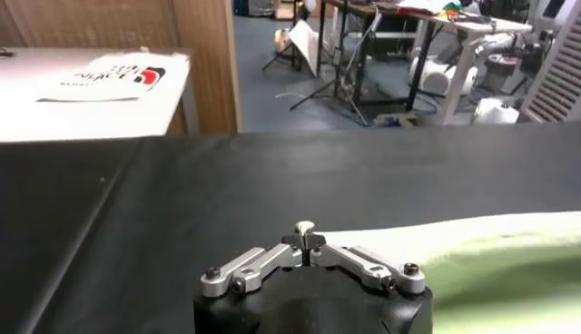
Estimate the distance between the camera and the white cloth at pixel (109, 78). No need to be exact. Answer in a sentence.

The depth is 652 millimeters.

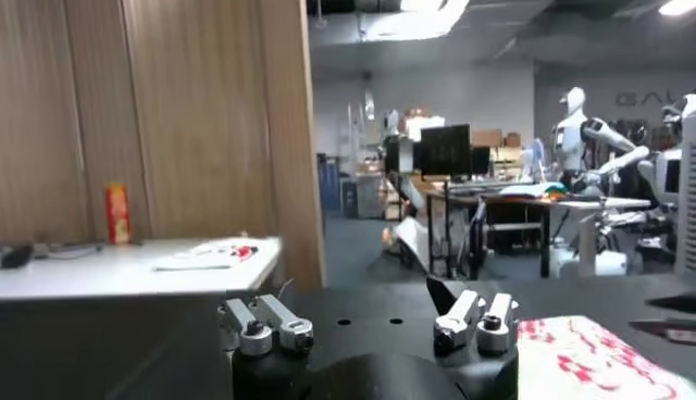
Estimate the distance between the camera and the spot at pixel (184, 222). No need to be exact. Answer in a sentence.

The depth is 1436 millimeters.

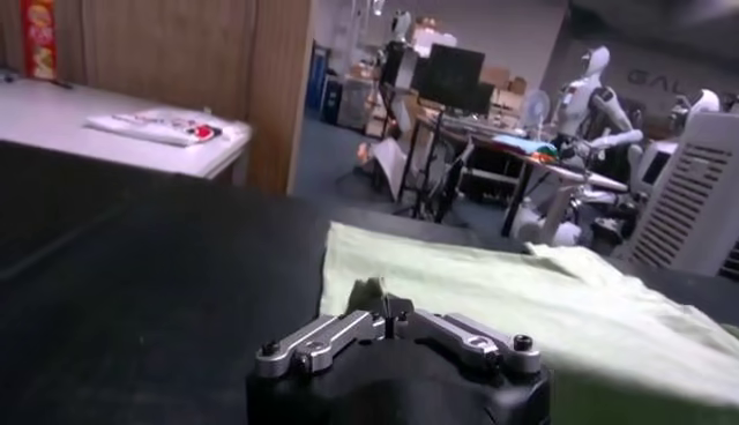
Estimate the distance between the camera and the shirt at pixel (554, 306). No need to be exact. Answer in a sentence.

The depth is 445 millimeters.

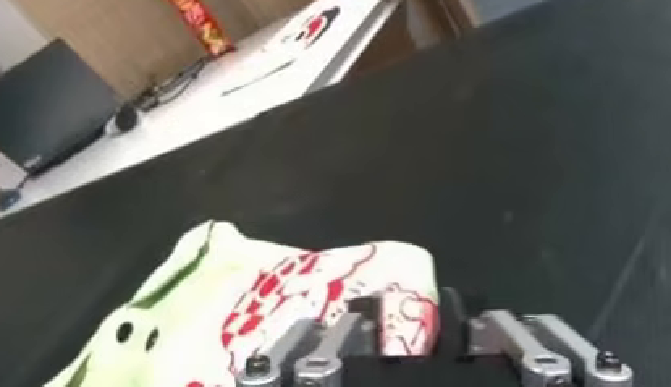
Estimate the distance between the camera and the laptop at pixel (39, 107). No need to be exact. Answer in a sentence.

The depth is 1483 millimeters.

